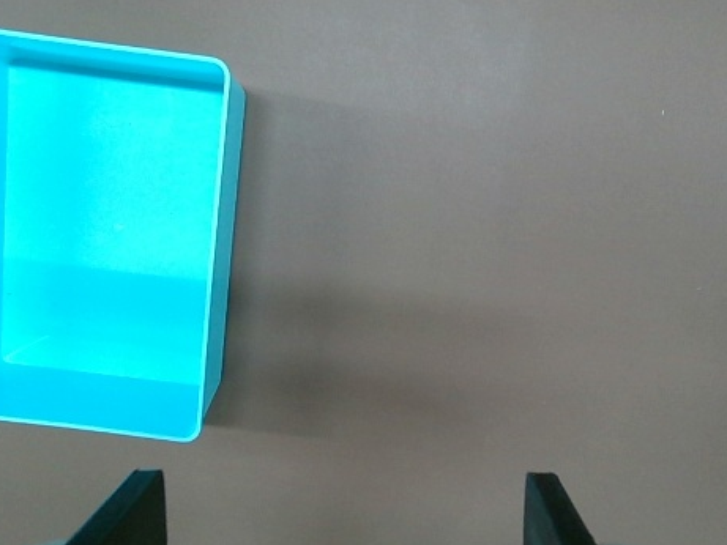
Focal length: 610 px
Any idea how far point column 300, row 41 is from the turquoise bin seen at column 221, row 233?
19.1 centimetres
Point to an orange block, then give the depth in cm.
Can't see any orange block
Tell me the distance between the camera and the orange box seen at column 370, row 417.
Not in frame
